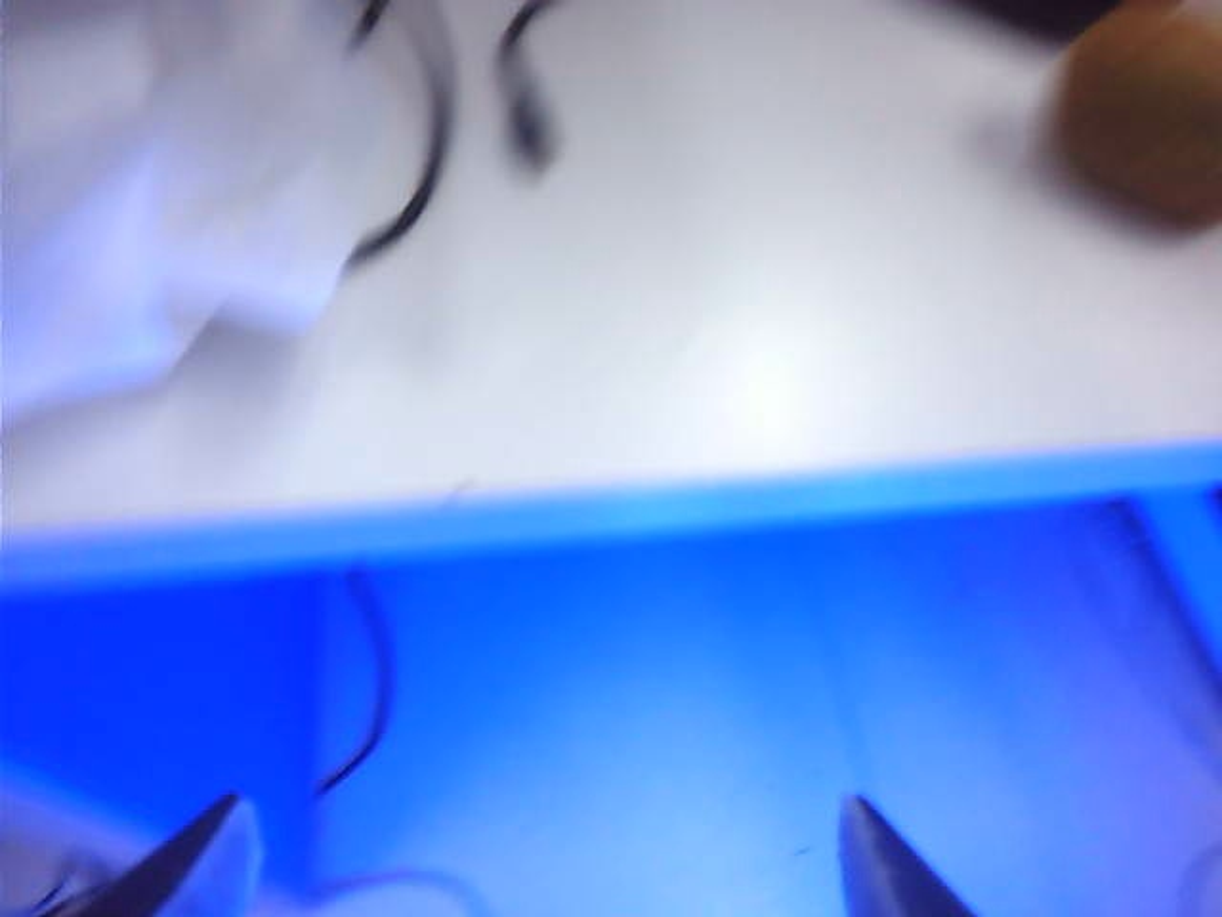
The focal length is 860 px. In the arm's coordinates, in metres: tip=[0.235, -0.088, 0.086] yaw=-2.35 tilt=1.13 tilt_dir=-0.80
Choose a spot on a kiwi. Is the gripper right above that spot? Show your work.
Kiwi: pixel (1142, 106)
Spot straight below the gripper: (544, 914)
Offset right in the picture: about 0.152 m
Offset up in the picture: about 0.203 m
Picture right, in the arm's axes = (cos(yaw), sin(yaw)) = (cos(-2.35), sin(-2.35)) = (-0.703, -0.711)
Picture up, in the arm's axes = (-sin(yaw), cos(yaw)) = (0.711, -0.703)
Move = offset right * picture right + offset up * picture up = 0.152 * (-0.703, -0.711) + 0.203 * (0.711, -0.703) = (0.037, -0.251) m
Target = tip + move = (0.235, -0.088) + (0.037, -0.251) = (0.272, -0.339) m
Length of the move = sqrt(0.037^2 + (-0.251)^2) = 0.254 m
Lined up (within 0.02 m)? 0.254 >= 0.02, so no
